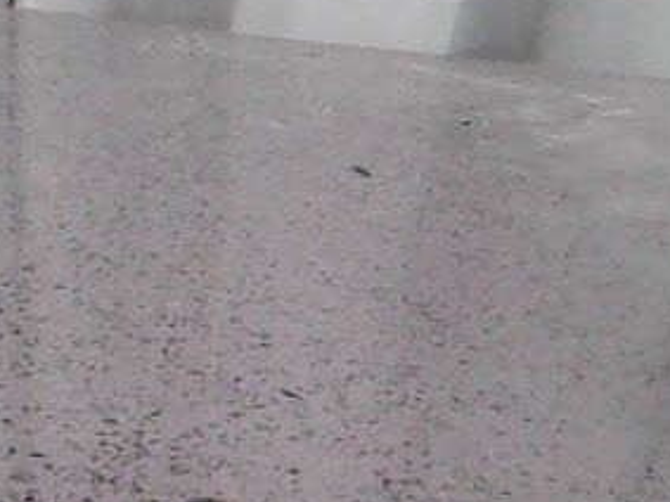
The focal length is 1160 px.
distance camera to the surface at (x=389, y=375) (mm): 323
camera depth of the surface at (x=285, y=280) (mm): 364
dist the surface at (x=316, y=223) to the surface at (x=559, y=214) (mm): 101
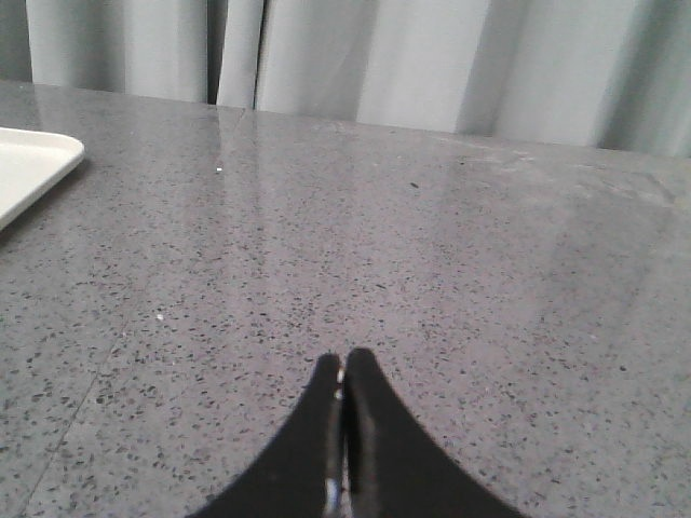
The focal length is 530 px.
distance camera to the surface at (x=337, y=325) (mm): 264
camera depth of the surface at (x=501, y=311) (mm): 294
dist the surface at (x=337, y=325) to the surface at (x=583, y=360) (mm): 122
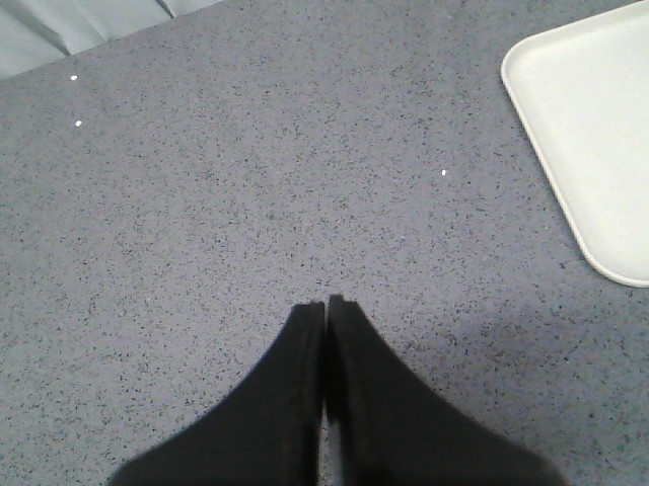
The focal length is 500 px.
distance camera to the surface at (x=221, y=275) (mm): 402
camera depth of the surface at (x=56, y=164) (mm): 522
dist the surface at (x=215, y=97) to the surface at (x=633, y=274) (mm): 389
